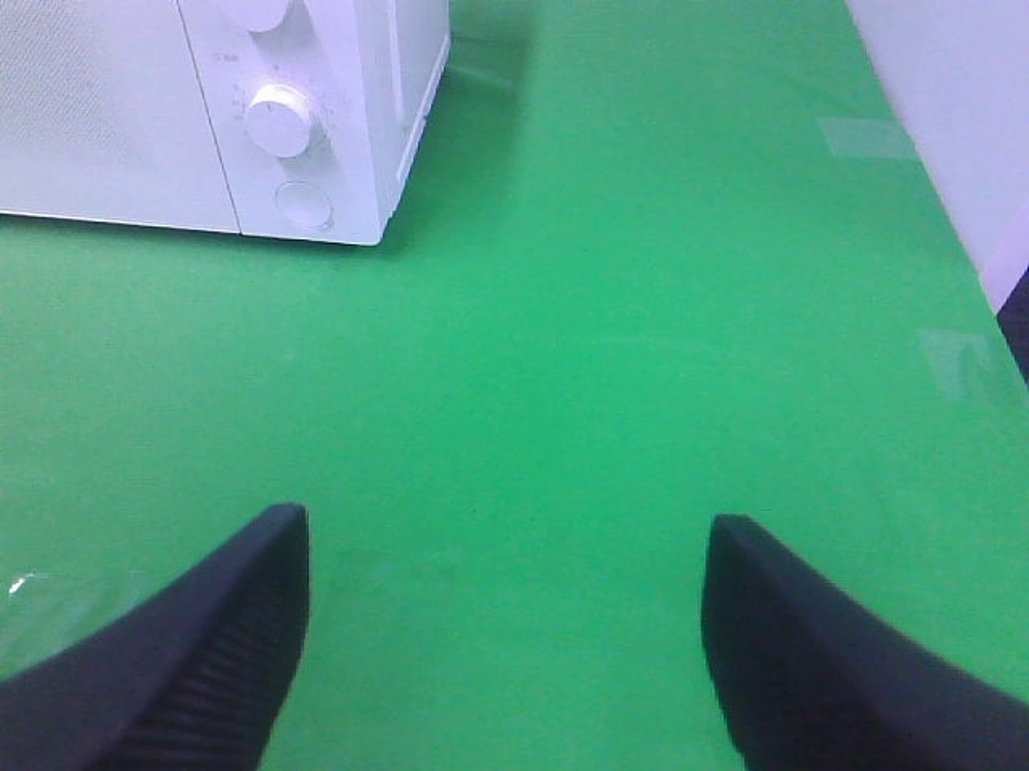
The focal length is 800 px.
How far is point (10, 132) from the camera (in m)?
0.481
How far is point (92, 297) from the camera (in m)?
0.505
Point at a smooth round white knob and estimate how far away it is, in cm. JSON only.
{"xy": [280, 121], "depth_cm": 44.1}
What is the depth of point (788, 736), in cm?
9.8
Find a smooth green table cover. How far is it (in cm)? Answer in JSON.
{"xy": [645, 309], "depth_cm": 51.2}
